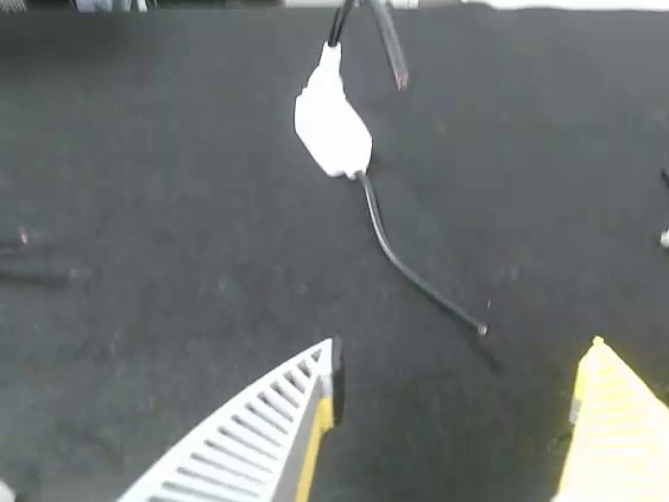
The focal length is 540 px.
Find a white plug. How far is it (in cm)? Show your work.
Position in the image: (330, 129)
Endpoints: (312, 72), (347, 175)
Apparent span = √((347 - 312)² + (175 - 72)²) = 109 px
Physical span ≈ 6.2 cm
Depth = focal length × physical span / apparent span = 540 × 6.2 / 109 = 30.7 cm
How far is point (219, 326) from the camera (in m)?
0.242
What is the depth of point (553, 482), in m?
0.221
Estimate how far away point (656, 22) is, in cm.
49.9
